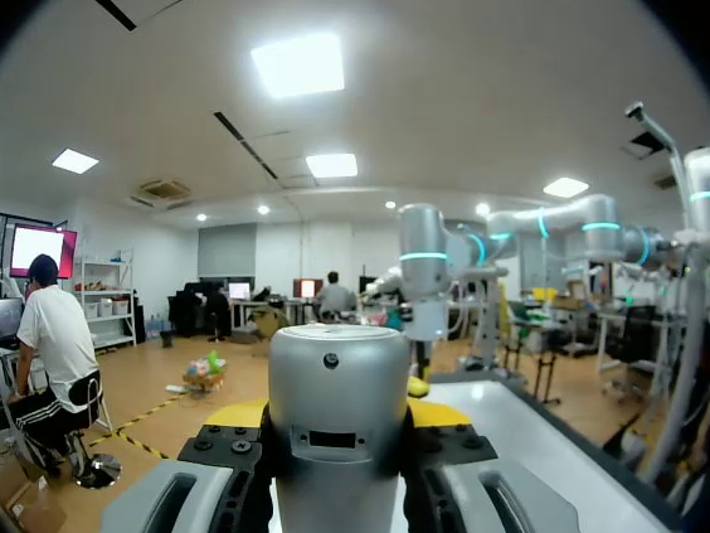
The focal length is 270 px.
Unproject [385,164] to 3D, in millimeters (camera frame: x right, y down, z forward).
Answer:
(409, -1338, 3303)

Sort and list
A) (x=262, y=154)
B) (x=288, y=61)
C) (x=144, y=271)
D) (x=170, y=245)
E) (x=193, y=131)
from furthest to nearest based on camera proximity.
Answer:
(x=170, y=245) → (x=144, y=271) → (x=262, y=154) → (x=193, y=131) → (x=288, y=61)

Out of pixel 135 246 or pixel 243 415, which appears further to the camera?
pixel 135 246

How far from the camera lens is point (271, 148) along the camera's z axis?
273.5 cm

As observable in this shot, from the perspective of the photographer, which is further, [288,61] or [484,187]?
[484,187]

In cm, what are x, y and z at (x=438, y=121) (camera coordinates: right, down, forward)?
(83.1, -143.8, 226.7)

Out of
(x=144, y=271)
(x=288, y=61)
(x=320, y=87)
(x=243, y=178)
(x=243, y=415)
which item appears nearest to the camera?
(x=243, y=415)

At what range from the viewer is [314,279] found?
5.014 metres

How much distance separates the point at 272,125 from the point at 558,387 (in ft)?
13.003

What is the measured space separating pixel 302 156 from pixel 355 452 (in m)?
3.363

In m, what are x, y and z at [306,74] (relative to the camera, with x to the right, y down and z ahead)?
(-0.332, -1.418, 1.568)

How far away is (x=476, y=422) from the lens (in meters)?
0.461

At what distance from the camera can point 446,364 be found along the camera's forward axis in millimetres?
3106

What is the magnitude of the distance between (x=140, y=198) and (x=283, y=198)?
2.606m

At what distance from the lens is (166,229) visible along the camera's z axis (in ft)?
14.898

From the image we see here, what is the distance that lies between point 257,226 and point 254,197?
1283 mm

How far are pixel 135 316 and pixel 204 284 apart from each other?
5.506ft

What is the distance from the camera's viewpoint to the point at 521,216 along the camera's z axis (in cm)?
75.6

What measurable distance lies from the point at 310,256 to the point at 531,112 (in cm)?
441.5

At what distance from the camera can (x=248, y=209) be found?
4531mm

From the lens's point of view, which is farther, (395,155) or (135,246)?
(135,246)

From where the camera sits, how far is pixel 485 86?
5.294 feet

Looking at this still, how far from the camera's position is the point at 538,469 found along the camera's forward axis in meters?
0.256
